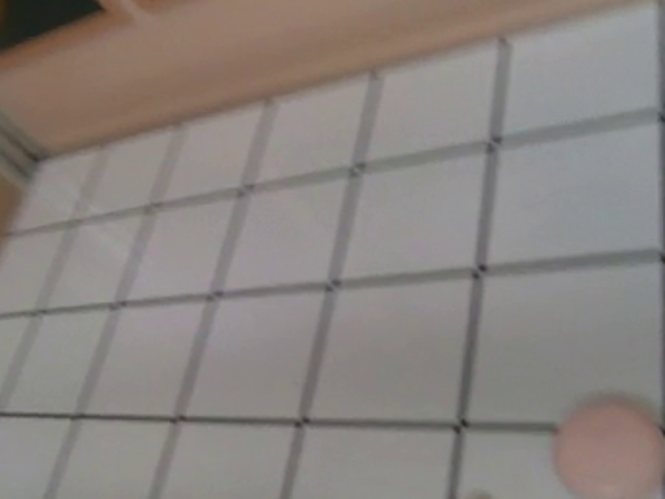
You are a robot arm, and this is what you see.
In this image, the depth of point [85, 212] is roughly 28.1 inches.
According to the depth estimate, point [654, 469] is 14.0 inches from the camera.
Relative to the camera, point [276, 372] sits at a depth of 19.7 inches.
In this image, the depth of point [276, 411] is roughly 18.9 inches.
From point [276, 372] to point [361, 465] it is 3.7 inches.
